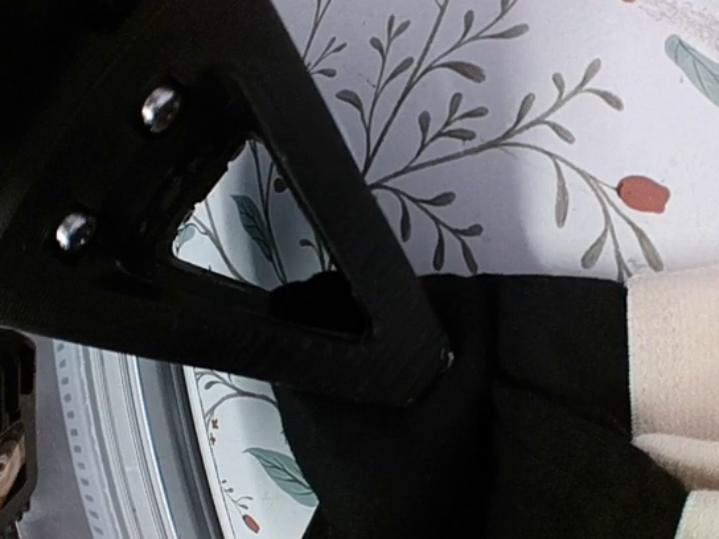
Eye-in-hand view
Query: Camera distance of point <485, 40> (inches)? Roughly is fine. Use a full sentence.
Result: Relative to the camera, point <485, 40> sits at a depth of 4 inches.
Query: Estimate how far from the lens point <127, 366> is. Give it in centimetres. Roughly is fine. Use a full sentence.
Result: The camera is separated from point <127, 366> by 19 centimetres.
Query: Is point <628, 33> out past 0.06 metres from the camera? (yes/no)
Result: yes
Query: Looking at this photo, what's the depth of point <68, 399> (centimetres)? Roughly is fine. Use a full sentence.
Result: Point <68, 399> appears at a camera distance of 24 centimetres.
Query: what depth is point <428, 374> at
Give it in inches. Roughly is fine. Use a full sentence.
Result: From the viewpoint of this photo, point <428, 374> is 3 inches away.
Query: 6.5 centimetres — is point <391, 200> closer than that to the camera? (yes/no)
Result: no
